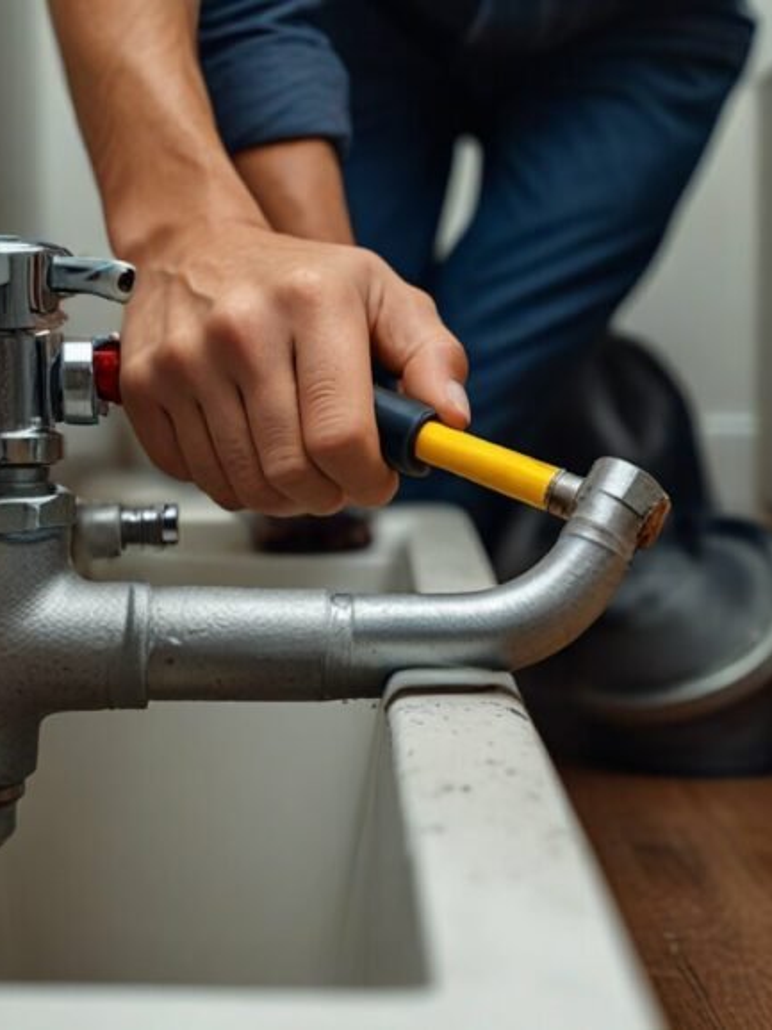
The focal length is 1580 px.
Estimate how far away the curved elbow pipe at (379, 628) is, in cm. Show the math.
Edges: (145, 681), (658, 533)
Real size ≈ 18.6 cm
Size in pixels = √((658 - 145)² + (681 - 533)²) = 534 px
Depth = focal length · real size / size in pixels = 1580 · 18.6 / 534 = 55.0 cm
